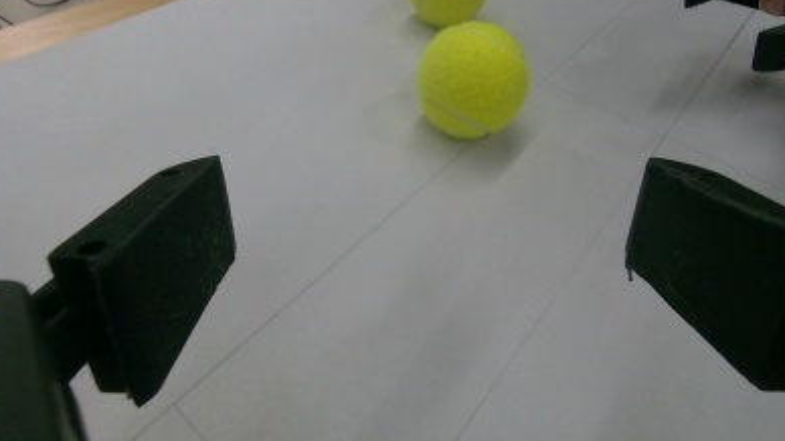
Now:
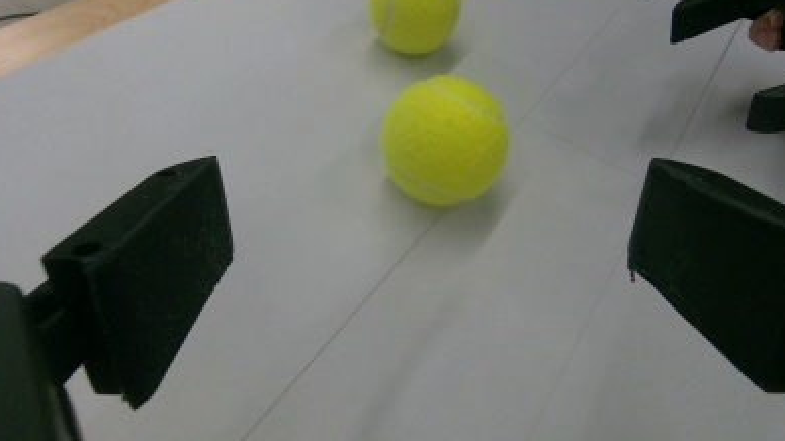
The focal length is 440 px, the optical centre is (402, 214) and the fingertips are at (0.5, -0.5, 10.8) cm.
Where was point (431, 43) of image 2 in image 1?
[462, 14]
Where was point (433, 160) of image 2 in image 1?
[463, 86]
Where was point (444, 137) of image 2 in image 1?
[472, 65]
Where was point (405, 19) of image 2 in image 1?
out of view
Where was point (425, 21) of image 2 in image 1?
out of view
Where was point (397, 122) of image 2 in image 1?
[431, 56]
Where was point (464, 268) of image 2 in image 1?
[485, 189]
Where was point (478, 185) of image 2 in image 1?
[501, 114]
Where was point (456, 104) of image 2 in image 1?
[483, 38]
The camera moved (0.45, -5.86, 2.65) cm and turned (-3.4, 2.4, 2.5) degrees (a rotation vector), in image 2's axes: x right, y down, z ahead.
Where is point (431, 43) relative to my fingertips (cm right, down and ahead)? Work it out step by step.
In image 1: (462, 14)
Lens distortion: small
Without the rotation = (462, 14) rotated by (3.4, -2.4, -2.5) degrees = (435, -20)
Disparity in y = -20 - 43 = -63 px
Pixels from centre = -20 - 214 = -234 px
Depth = (focal length · move down - pixels from centre · move ahead) / disparity = (440 · (-5.86) - (-234) · 2.65) / (-63) = (-2578.4 - (-620.1)) / (-63) = -1958.3 / (-63) = 31.1 cm
Right of the camera = (x - centre x) · depth / focal length = (431 - 402) · 31.1 / 440 = 2.0 cm
Down from the camera = (y - centre y) · depth / focal length = (43 - 214) · 31.1 / 440 = -12.1 cm
Offset = (right, down, depth) - fingertips = (2.0, -12.1, 31.1) - (0.5, -0.5, 10.8) = (1.5, -11.6, 20.3) cm
Between the fingers? no
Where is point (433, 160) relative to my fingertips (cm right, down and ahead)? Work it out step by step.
In image 1: (463, 86)
Lens distortion: small
Without the rotation = (463, 86) rotated by (3.4, -2.4, -2.5) degrees = (439, 56)
Disparity in y = 56 - 160 = -104 px
Pixels from centre = 56 - 214 = -158 px
Depth = (focal length · move down - pixels from centre · move ahead) / disparity = (440 · (-5.86) - (-158) · 2.65) / (-104) = (-2578.4 - (-418.7)) / (-104) = -2159.7 / (-104) = 20.8 cm
Right of the camera = (x - centre x) · depth / focal length = (433 - 402) · 20.8 / 440 = 1.5 cm
Down from the camera = (y - centre y) · depth / focal length = (160 - 214) · 20.8 / 440 = -2.6 cm
Offset = (right, down, depth) - fingertips = (1.5, -2.6, 20.8) - (0.5, -0.5, 10.8) = (1.0, -2.1, 10.0) cm
Between the fingers? no
